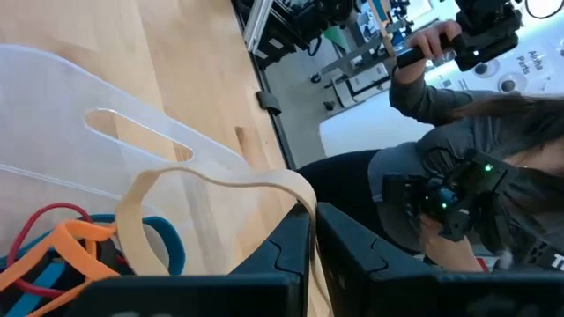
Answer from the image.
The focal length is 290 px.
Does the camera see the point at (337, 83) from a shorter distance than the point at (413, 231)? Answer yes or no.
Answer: No.
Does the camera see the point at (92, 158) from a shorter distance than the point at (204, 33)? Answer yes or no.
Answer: Yes.
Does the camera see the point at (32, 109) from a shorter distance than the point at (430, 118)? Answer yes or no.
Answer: Yes.
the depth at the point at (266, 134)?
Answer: 39.0 centimeters.
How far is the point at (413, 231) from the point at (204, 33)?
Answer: 61.0 centimeters.
